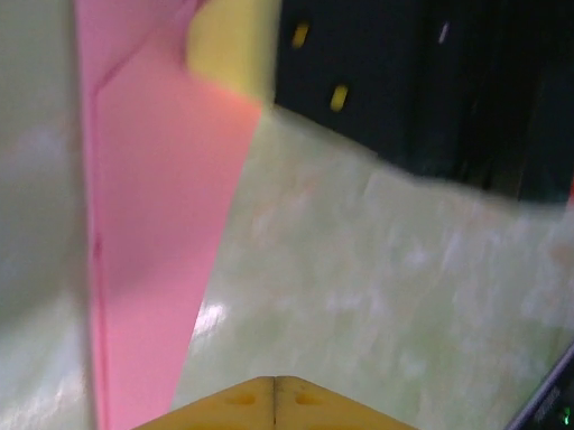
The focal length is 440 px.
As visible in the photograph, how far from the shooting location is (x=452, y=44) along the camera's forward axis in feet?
0.34

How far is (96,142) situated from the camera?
0.12 meters

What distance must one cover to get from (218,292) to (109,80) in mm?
73

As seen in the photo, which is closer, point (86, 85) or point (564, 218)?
point (86, 85)

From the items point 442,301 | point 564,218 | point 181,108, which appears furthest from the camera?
point 564,218

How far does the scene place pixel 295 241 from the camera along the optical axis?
0.545ft

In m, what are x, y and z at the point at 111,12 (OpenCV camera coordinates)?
(-0.047, -0.054, 0.117)

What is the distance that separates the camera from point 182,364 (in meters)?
0.14

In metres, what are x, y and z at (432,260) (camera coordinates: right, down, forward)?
(0.075, 0.024, 0.229)

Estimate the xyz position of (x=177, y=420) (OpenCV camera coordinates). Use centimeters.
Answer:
(-1.8, 3.4, 7.0)

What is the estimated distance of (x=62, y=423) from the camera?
11.6 centimetres

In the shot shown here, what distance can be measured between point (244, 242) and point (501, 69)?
9.1cm

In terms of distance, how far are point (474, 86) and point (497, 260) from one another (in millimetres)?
203

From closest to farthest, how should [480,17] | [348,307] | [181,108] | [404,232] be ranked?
[480,17] → [181,108] → [348,307] → [404,232]

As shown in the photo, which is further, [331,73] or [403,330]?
[403,330]

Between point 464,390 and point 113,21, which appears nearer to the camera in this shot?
point 113,21

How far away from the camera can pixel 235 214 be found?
148 mm

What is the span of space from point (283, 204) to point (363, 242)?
1.95 inches

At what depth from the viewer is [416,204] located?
215mm

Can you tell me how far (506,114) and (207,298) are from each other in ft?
0.33

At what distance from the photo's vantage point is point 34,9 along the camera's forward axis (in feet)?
0.34

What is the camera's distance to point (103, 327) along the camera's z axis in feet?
0.40

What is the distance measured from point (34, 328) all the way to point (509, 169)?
11.7cm
